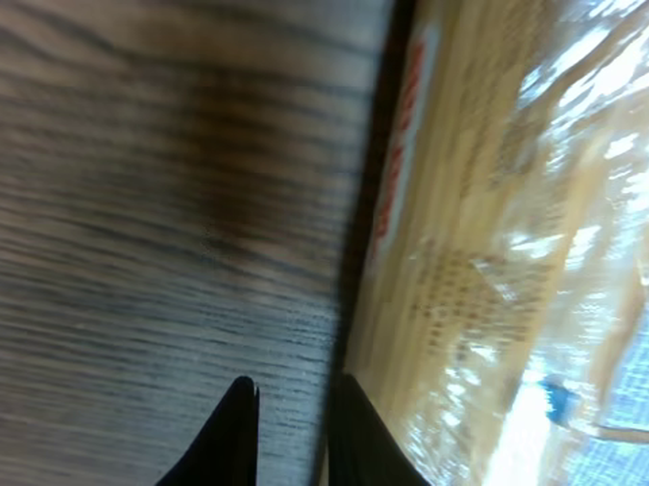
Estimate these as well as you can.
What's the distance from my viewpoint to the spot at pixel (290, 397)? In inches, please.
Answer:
5.0 inches.
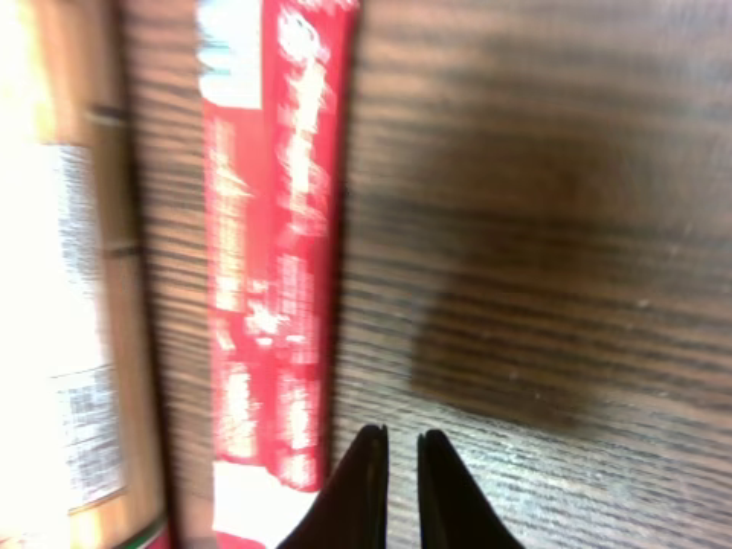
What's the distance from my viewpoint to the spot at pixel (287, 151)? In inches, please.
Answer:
3.8 inches.
